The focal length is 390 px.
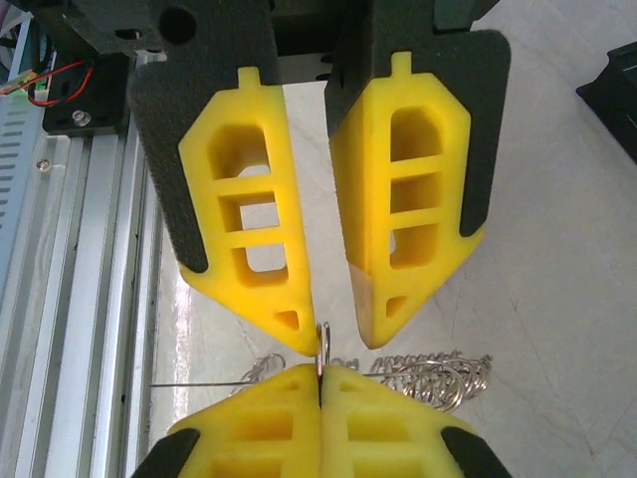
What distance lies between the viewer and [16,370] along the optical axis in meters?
0.27

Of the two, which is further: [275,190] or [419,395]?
[419,395]

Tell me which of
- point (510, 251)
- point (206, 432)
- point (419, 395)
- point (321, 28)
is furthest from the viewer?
point (510, 251)

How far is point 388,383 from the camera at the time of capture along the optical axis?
10.19 inches

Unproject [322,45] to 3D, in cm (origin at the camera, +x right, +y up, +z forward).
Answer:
(0.2, 5.0, 9.9)

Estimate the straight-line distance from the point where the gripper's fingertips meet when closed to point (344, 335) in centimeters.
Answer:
18.2

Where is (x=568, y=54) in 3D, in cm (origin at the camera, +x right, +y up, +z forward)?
(23.3, 17.0, 35.3)

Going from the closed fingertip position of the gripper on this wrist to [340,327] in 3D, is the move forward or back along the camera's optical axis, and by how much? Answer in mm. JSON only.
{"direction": "forward", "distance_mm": 180}

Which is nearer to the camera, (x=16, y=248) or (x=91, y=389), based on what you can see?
(x=91, y=389)

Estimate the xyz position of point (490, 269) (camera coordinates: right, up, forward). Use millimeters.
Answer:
(129, -21, 285)

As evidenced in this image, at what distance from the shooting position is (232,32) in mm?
64

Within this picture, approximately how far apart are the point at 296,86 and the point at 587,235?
0.27 m

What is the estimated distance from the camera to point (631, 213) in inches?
11.72

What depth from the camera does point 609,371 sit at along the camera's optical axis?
258mm

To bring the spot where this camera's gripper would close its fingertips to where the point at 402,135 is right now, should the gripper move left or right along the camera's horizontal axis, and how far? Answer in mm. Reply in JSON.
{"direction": "right", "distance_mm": 17}

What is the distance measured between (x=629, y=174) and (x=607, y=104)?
60 millimetres

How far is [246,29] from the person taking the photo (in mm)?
65

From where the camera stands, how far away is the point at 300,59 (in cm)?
10.4

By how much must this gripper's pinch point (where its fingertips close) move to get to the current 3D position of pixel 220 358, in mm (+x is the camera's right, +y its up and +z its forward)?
(-66, -46, 175)

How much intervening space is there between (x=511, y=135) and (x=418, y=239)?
28.7 centimetres

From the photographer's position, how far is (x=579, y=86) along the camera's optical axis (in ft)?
1.12

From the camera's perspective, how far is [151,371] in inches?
10.49

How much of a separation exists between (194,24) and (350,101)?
0.04 meters

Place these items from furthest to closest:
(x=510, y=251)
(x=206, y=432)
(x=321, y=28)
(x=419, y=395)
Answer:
1. (x=510, y=251)
2. (x=419, y=395)
3. (x=321, y=28)
4. (x=206, y=432)

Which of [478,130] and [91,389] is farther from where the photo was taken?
[91,389]

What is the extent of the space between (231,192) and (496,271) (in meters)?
0.26

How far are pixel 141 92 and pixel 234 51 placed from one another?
1.7 cm
